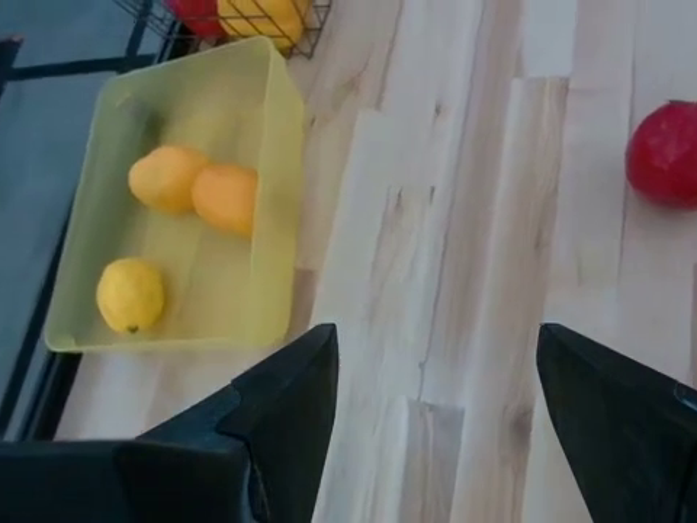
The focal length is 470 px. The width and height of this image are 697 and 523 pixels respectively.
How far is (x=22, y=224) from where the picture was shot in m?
2.025

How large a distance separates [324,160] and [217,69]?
13.1 cm

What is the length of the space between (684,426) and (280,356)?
2.54 inches

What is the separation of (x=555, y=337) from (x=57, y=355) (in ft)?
1.585

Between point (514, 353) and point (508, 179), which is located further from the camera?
point (508, 179)

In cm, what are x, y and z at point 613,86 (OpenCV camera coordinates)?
(19.8, -13.1, 33.4)

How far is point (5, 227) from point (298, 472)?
7.975ft

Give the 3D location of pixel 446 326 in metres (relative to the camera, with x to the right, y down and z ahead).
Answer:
(0.070, 0.046, 0.331)

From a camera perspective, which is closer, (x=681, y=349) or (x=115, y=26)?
(x=681, y=349)

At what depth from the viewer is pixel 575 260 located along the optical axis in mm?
308

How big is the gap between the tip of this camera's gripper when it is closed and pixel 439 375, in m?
0.227

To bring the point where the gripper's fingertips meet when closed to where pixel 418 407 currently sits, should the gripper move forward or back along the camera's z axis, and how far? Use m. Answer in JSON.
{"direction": "forward", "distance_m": 0.214}

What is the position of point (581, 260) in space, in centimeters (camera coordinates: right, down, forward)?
(15.9, -0.1, 30.6)

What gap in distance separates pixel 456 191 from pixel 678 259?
159 millimetres

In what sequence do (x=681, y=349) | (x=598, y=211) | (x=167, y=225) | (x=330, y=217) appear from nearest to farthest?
(x=681, y=349) < (x=598, y=211) < (x=330, y=217) < (x=167, y=225)

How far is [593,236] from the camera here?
30.8 cm

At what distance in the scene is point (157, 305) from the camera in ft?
1.383

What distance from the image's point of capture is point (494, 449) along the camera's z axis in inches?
11.57

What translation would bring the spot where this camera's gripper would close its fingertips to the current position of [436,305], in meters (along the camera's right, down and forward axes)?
(0.043, 0.012, 0.231)

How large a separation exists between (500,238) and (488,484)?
0.166 m

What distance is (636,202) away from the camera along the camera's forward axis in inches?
11.92

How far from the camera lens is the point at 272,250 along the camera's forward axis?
364mm

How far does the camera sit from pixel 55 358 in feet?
1.494

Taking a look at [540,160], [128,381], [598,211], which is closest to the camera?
[598,211]

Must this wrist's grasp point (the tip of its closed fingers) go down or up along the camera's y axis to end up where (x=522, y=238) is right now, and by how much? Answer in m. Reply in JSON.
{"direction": "up", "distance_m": 0.036}

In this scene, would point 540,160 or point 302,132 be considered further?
point 302,132

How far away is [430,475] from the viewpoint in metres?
0.305
